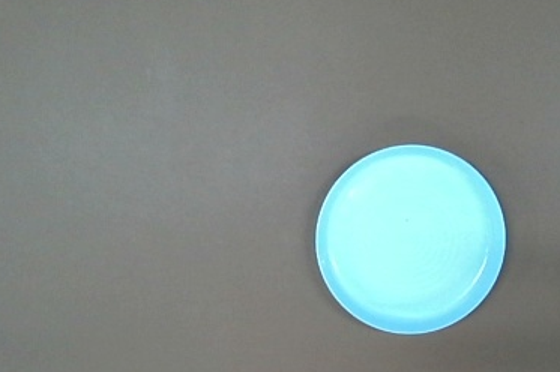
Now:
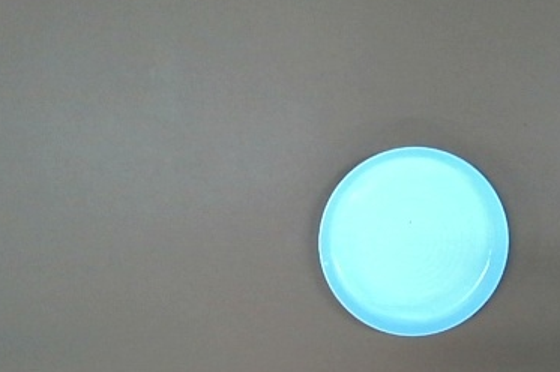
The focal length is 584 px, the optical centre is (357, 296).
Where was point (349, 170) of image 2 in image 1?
[345, 168]
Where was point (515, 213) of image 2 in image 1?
[512, 211]
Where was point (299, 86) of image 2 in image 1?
[295, 84]
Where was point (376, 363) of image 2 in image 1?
[373, 362]
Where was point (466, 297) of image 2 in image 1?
[463, 295]
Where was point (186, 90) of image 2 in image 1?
[183, 90]
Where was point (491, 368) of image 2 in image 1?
[489, 366]
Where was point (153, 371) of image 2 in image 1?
[151, 370]
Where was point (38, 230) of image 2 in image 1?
[35, 230]
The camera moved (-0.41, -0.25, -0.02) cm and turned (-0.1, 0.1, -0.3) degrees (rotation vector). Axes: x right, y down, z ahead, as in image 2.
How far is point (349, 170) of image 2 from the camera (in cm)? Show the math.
In image 1: (345, 168)
Lens distortion: small
With the camera's turn undone = (345, 168) rotated by (0.1, -0.1, 0.3) degrees = (345, 167)
Parallax in x = 345 - 349 = -4 px, too small to triangulate
Depth by eye ≈ 58.3 cm
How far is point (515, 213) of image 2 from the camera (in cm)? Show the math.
In image 1: (512, 211)
Lens distortion: small
With the camera's turn undone = (512, 211) rotated by (0.1, -0.1, 0.3) degrees = (511, 211)
Parallax in x = 511 - 515 = -4 px, too small to triangulate
Depth by eye ≈ 58.4 cm
